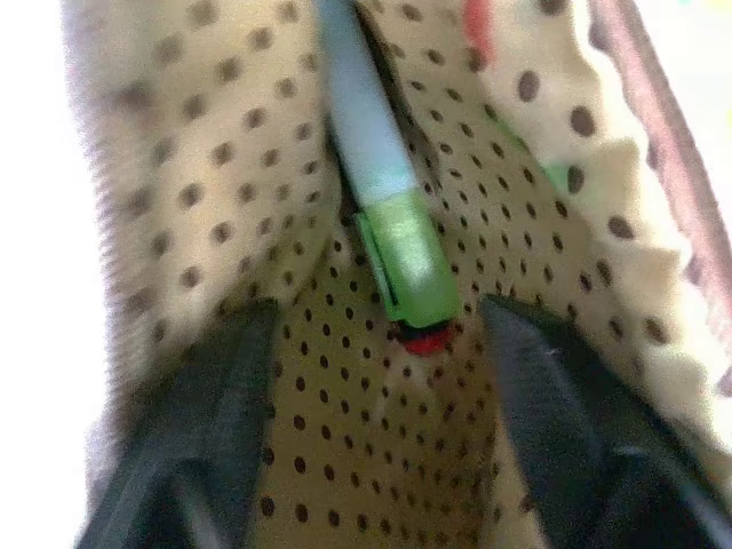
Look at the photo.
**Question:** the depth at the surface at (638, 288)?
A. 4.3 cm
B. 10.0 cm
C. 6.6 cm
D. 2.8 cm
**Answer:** C. 6.6 cm

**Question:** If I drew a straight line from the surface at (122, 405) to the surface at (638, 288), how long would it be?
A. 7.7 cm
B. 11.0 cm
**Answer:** A. 7.7 cm

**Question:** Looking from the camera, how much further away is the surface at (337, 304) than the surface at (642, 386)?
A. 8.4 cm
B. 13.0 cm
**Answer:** A. 8.4 cm

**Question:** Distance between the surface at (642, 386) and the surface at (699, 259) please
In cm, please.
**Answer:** 2.0 cm

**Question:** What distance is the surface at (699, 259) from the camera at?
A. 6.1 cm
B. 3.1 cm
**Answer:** A. 6.1 cm

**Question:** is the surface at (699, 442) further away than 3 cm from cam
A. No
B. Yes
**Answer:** B. Yes

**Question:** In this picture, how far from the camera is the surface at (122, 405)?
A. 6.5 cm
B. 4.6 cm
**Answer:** A. 6.5 cm

